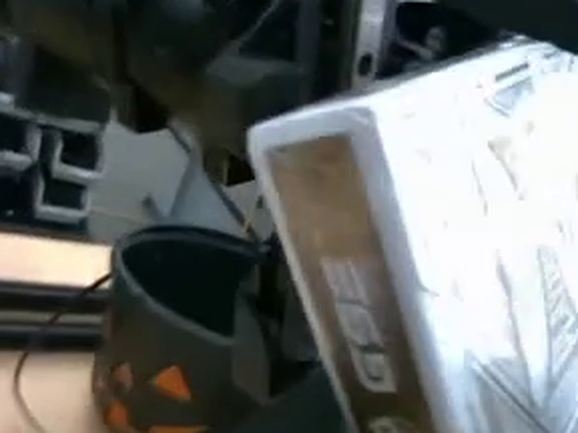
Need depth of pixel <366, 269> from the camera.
9.0 cm.
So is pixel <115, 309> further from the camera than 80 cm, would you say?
No.
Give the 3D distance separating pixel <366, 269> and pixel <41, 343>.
52.2 cm.
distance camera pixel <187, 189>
263.8 cm.
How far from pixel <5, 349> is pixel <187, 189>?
210.7 cm.
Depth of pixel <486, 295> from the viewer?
9.7 cm.
